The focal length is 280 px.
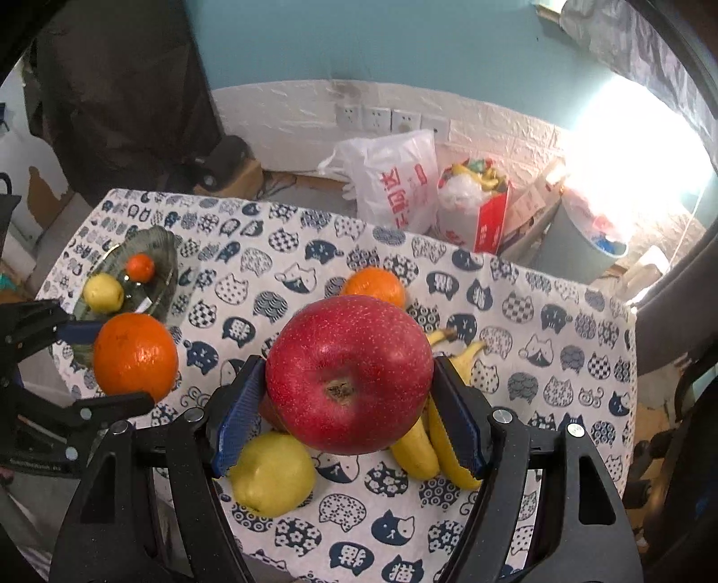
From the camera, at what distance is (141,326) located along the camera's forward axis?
0.139 metres

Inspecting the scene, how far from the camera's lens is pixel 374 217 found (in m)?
0.717

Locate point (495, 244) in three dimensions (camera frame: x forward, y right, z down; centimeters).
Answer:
(67.2, 40.5, -12.5)

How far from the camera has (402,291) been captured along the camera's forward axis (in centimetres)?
26.8

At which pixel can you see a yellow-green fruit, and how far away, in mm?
[271,472], 171 mm

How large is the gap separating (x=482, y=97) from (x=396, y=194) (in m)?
0.366

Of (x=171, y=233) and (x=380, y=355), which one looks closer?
(x=380, y=355)

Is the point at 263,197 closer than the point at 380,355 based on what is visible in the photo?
No

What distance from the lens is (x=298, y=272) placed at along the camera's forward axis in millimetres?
328

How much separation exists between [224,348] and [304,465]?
6.07 inches

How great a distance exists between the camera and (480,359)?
269mm

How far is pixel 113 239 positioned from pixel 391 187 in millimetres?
683

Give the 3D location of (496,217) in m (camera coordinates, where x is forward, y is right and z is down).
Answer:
(0.587, 0.363, -0.178)

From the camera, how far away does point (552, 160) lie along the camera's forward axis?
0.521m

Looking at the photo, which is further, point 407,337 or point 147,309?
point 147,309

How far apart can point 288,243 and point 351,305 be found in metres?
0.265

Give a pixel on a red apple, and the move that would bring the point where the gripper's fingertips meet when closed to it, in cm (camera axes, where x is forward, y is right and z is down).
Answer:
[350,372], offset (-4.3, 0.0, -1.0)

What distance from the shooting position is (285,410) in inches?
3.62

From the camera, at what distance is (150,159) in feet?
2.152

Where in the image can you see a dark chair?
(673, 314)
